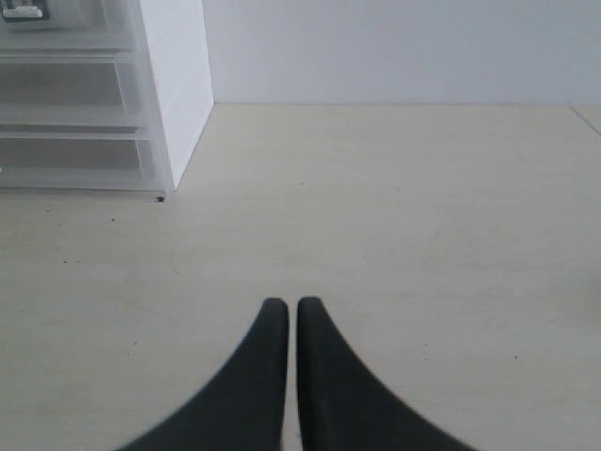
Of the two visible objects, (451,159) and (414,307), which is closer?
(414,307)

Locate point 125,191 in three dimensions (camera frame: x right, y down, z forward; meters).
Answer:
(-0.182, -0.016, 0.487)

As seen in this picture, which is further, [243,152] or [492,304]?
[243,152]

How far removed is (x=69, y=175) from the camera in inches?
18.81

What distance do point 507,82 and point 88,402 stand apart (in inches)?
24.65

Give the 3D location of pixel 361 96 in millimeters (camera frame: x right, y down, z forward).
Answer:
(89, -159, 667)

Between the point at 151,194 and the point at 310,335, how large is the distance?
0.422 meters

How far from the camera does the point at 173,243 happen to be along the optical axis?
42.1cm

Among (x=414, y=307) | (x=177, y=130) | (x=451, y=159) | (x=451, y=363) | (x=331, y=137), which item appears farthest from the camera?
(x=331, y=137)

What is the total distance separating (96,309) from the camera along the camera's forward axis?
0.357 metres

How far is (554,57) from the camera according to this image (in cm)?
62.7

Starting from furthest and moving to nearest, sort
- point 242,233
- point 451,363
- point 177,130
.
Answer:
point 177,130 → point 242,233 → point 451,363

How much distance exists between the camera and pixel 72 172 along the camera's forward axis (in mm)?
476

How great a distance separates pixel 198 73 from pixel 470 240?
376mm

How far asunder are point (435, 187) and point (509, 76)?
26.0 centimetres

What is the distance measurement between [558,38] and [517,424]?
52.5cm

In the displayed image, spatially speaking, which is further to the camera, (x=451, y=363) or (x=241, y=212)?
(x=241, y=212)

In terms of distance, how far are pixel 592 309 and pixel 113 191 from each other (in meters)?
0.448

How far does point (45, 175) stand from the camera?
47.8 cm

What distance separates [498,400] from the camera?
0.294 meters

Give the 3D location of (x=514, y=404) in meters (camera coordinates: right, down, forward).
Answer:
(0.134, 0.123, 0.292)

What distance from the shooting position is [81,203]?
1.555 ft

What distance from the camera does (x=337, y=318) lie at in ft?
1.140
